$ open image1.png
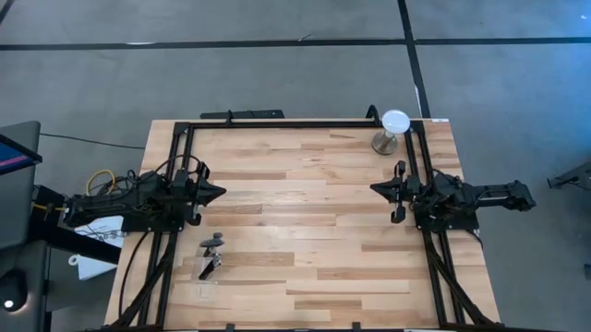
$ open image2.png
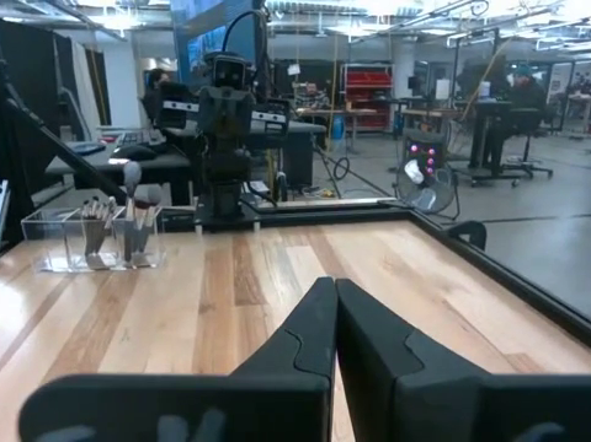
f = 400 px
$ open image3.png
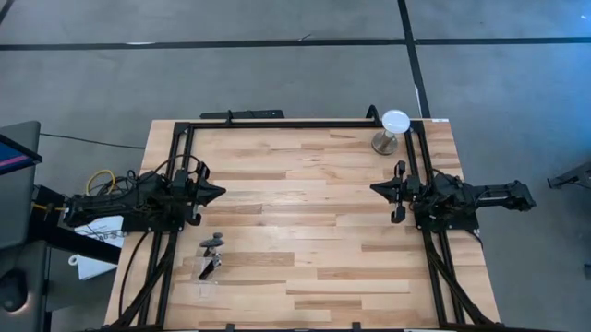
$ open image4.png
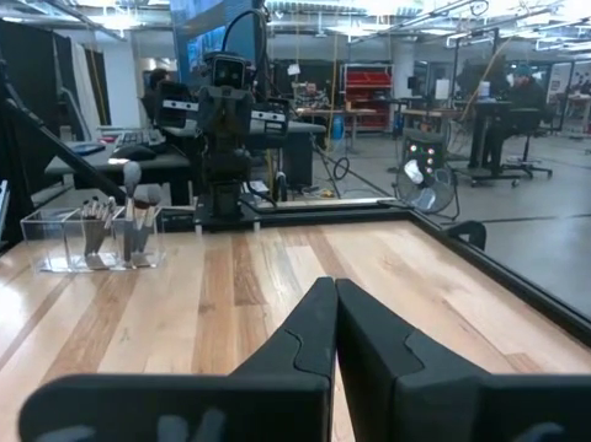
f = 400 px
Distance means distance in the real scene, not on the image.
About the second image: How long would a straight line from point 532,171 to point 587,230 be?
182 centimetres
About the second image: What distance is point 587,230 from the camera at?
318 centimetres
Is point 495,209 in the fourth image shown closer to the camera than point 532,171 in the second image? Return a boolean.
true
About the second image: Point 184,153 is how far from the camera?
112 centimetres
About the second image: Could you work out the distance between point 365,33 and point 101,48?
288 centimetres
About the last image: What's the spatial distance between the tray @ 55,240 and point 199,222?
23 centimetres
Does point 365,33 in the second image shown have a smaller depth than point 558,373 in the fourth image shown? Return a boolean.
false
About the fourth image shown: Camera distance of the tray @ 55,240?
56 centimetres
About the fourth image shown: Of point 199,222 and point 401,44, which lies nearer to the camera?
point 199,222
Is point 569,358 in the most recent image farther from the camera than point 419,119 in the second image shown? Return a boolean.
false
